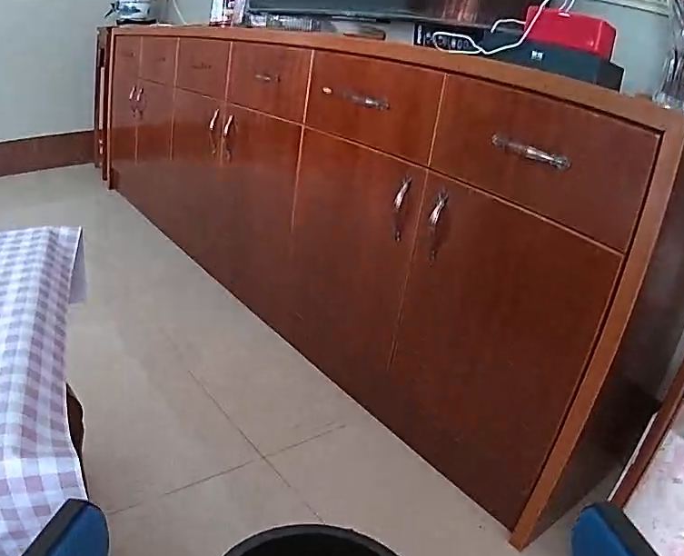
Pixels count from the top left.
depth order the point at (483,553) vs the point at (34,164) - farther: The point at (34,164)
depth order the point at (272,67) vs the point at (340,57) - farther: The point at (272,67)
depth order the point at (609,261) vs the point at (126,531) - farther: The point at (126,531)
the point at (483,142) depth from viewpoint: 85.2 cm
